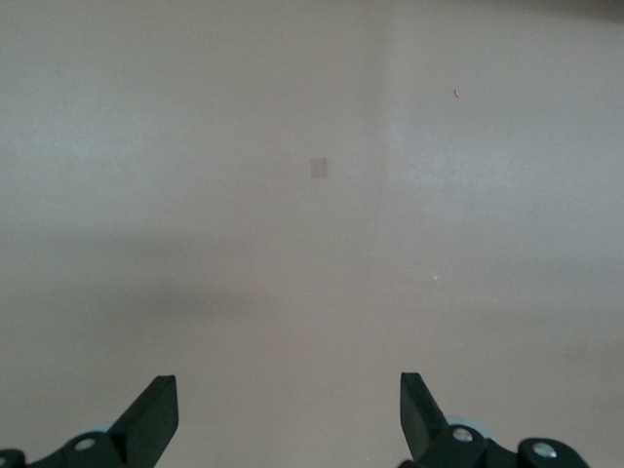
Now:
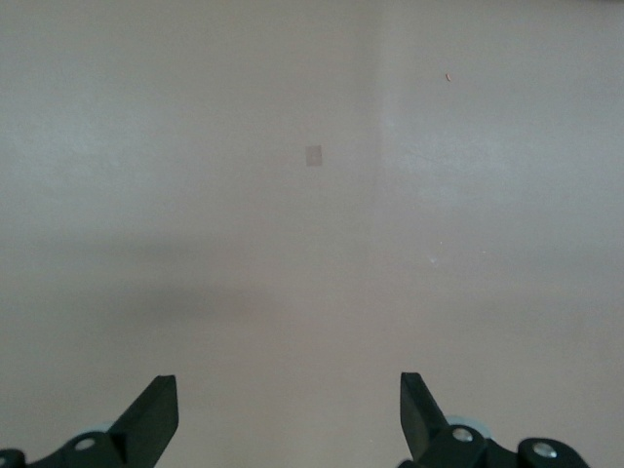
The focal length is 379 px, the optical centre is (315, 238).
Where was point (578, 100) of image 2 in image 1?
[586, 121]
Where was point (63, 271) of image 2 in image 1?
[60, 277]
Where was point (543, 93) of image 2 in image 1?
[551, 112]
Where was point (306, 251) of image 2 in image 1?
[308, 263]
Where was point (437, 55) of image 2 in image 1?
[446, 70]
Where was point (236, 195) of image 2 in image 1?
[238, 205]
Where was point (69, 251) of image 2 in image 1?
[67, 256]
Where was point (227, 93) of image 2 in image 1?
[233, 102]
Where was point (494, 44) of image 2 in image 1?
[504, 62]
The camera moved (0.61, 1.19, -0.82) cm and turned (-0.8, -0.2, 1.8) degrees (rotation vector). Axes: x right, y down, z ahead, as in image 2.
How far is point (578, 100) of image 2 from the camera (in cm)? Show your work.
Same point in image 1: (586, 121)
Lens distortion: small
Without the rotation = (586, 121) rotated by (0.8, 0.2, -1.8) degrees = (585, 106)
Disparity in x = 585 - 578 = 7 px, too small to triangulate
Depth by eye ≈ 56.3 cm
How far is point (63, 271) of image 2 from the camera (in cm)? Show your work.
Same point in image 1: (60, 277)
Lens distortion: small
Without the rotation = (60, 277) rotated by (0.8, 0.2, -1.8) degrees = (64, 280)
Disparity in y = 280 - 271 = 9 px, too small to triangulate
Depth by eye ≈ 57.8 cm
